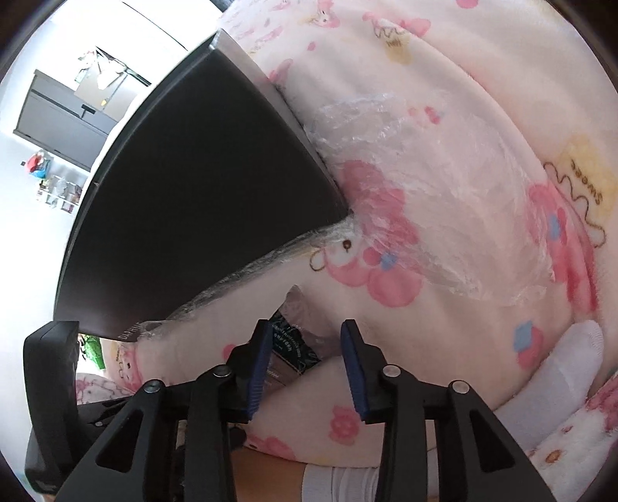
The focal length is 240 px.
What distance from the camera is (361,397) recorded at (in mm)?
72

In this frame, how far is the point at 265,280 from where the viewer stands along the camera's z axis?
0.15 meters

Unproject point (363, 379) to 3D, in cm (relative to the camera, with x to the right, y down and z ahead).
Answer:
(2.0, 4.2, 7.7)

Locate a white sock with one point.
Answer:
(560,379)

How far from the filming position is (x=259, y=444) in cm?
12.9

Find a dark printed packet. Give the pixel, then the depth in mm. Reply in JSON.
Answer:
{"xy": [290, 344], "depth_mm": 125}

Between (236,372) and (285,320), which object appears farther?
(285,320)

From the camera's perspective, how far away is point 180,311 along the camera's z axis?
0.18 meters

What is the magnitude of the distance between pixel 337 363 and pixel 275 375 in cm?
3.5

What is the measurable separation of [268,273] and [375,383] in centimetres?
10.1

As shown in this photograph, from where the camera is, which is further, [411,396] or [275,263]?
[275,263]

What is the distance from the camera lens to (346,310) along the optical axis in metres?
0.13

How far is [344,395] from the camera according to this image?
0.12m

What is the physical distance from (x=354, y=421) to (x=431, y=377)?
0.162 feet

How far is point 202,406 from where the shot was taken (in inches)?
2.31

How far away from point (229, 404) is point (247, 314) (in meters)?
0.09

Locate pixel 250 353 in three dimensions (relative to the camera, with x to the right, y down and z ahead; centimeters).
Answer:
(-2.3, 3.6, 9.1)

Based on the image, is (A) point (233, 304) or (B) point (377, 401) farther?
(A) point (233, 304)

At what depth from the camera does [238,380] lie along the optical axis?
0.249 ft
